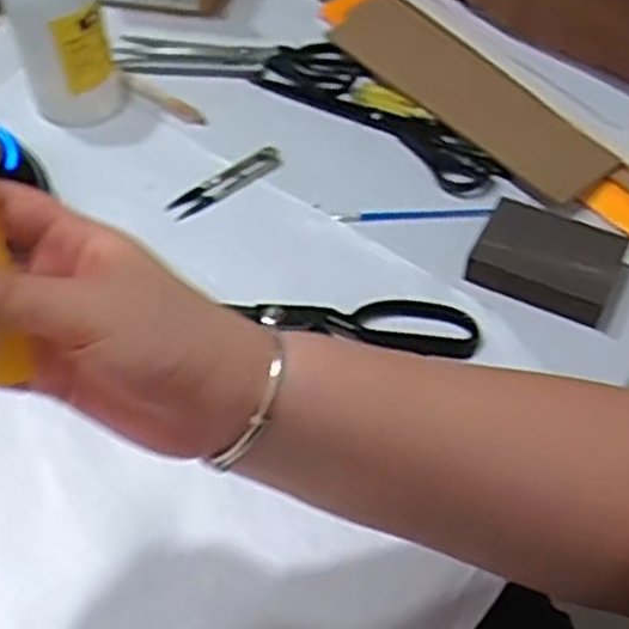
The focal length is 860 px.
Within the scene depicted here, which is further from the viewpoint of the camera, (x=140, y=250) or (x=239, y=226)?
(x=239, y=226)

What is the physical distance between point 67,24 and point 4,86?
0.143 meters

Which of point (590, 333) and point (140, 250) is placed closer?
point (140, 250)

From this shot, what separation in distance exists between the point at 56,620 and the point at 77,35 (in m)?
0.449

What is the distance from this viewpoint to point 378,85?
2.454ft

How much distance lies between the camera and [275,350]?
364 mm

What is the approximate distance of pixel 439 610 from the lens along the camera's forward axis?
0.478m

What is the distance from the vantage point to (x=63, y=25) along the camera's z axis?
0.679m

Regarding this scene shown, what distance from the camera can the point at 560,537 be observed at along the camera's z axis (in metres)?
0.379

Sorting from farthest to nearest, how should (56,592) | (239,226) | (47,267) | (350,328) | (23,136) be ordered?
(23,136) > (239,226) > (350,328) > (56,592) > (47,267)

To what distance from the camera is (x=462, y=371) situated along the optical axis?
39.6 cm

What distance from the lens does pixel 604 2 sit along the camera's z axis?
758 mm

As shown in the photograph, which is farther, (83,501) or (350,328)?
(350,328)

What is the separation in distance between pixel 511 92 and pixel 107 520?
0.481m

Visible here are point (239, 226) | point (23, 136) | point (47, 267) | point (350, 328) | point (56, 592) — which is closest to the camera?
point (47, 267)

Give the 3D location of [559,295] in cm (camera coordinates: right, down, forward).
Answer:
(16.5, -1.2, 59.5)

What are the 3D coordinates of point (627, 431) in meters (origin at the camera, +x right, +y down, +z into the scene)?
(0.142, 0.053, 0.399)

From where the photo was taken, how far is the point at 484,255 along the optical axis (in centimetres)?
61.1

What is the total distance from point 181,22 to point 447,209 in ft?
1.076

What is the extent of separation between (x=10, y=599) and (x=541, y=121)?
0.548 meters

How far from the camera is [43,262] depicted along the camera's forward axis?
1.130ft

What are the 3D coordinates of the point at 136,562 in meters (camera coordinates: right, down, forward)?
(-0.104, 0.145, 0.490)

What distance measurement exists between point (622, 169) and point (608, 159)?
0.101ft
